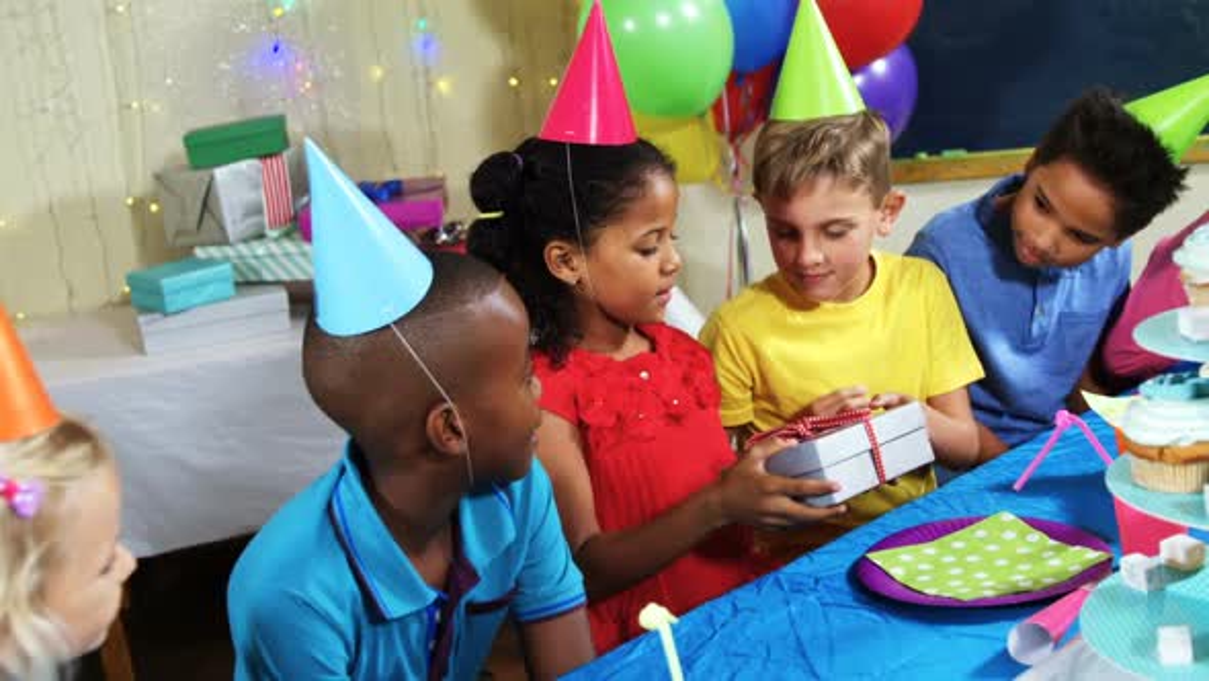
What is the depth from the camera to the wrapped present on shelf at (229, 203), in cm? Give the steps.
Edge pixels: (159, 212), (305, 187)
True span across the line of sight ≈ 29.9 cm
Span in the image = √((305 - 159)² + (212 - 187)²) = 148 px
Focal length ≈ 1240 px
Depth = focal length · true span / span in the image = 1240 · 29.9 / 148 = 250.5 cm
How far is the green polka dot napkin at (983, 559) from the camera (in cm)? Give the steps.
Edge pixels: (856, 573), (1110, 550)
True span across the line of sight ≈ 23.7 cm
Span in the image = √((1110 - 856)² + (573 - 550)²) = 255 px
Depth = focal length · true span / span in the image = 1240 · 23.7 / 255 = 115.2 cm
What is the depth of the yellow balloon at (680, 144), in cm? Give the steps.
Edge pixels: (641, 136), (722, 137)
True span across the line of sight ≈ 17.6 cm
Span in the image = √((722 - 641)² + (137 - 136)²) = 81 px
Depth = focal length · true span / span in the image = 1240 · 17.6 / 81 = 269.4 cm
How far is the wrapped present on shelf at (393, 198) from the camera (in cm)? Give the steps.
Edge pixels: (297, 216), (446, 205)
True span across the line of sight ≈ 31.2 cm
Span in the image = √((446 - 297)² + (216 - 205)²) = 149 px
Depth = focal length · true span / span in the image = 1240 · 31.2 / 149 = 259.7 cm
